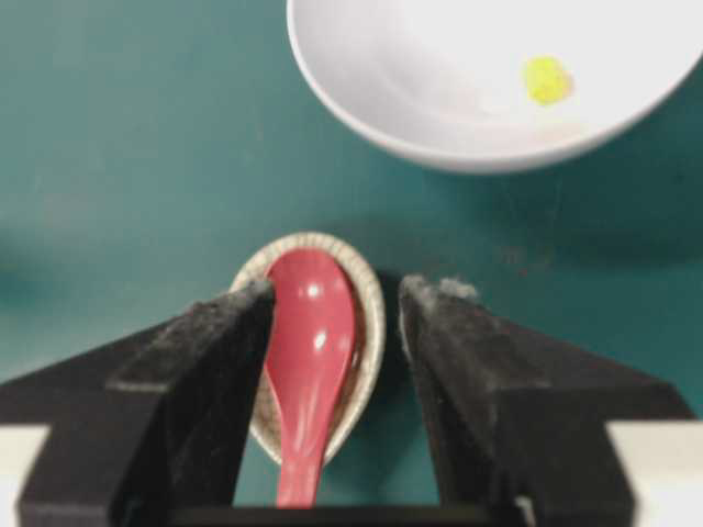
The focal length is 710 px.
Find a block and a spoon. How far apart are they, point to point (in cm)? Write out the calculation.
Block: pixel (546, 78), depth ~ 28.5 cm
Spoon: pixel (313, 331), depth ~ 26.3 cm
Offset across the image ~ 13.5 cm
Depth offset = 28.5 - 26.3 = 2.2 cm
Total distance = sqrt(offset across the image**2 + depth offset**2) = sqrt(13.5**2 + 2.2**2) = 13.7 cm
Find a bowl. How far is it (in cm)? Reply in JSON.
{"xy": [363, 100], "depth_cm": 27.2}
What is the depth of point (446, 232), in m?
0.290
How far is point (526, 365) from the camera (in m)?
0.096
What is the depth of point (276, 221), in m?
0.310
